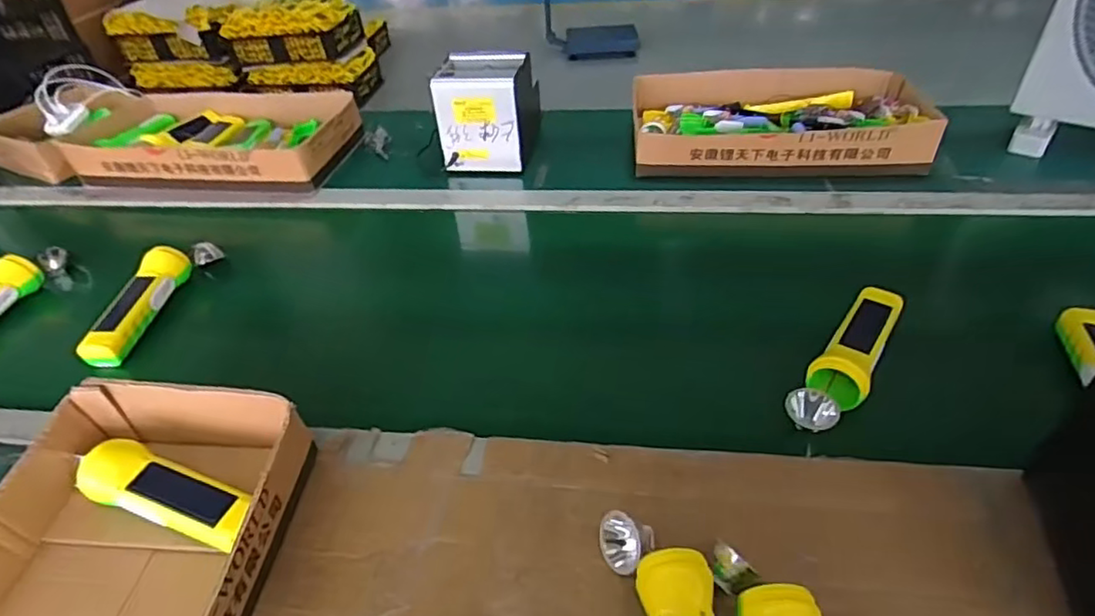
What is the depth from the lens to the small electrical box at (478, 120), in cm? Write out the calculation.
Opposite edges: (485, 51), (485, 173)
Real size across the line of sight ≈ 19.1 cm
Size in pixels = 173 - 51 = 122 px
Focal length ≈ 610 px
Depth = focal length × real size / size in pixels = 610 × 19.1 / 122 = 95.5 cm
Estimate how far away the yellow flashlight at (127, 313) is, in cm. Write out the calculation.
Opposite edges: (179, 249), (89, 365)
Real size across the line of sight ≈ 17.4 cm
Size in pixels = √((179 - 89)² + (365 - 249)²) = 147 px
Depth = focal length × real size / size in pixels = 610 × 17.4 / 147 = 72.2 cm
